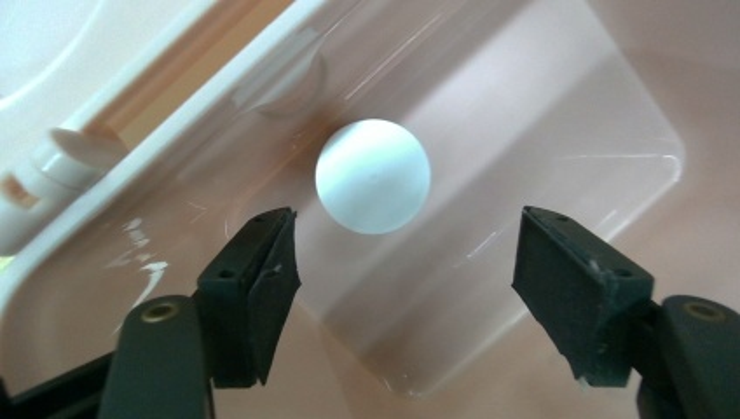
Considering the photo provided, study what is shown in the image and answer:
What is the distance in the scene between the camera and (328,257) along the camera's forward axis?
0.192 m

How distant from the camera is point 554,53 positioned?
0.187 m

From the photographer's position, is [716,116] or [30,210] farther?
[716,116]

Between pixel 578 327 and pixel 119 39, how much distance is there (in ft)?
0.349

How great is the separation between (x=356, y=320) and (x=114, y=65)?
15.9 centimetres

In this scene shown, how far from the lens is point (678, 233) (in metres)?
0.179

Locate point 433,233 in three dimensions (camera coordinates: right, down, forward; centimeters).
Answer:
(3.3, 1.2, 19.6)

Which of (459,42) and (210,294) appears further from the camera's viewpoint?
(459,42)

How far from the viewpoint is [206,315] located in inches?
2.69

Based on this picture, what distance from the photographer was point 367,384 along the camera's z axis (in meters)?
0.198

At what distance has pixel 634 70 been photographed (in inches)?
7.52

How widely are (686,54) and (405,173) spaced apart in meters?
0.145

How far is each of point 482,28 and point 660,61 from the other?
0.283ft

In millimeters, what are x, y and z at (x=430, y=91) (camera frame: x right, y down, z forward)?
(29, -57, 184)

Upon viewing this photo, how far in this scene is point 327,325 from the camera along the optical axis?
0.651 ft

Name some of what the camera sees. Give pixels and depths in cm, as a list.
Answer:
- white ball (372, 175): 13.2 cm

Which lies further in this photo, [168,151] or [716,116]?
[716,116]

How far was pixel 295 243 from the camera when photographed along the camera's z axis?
7.46 inches
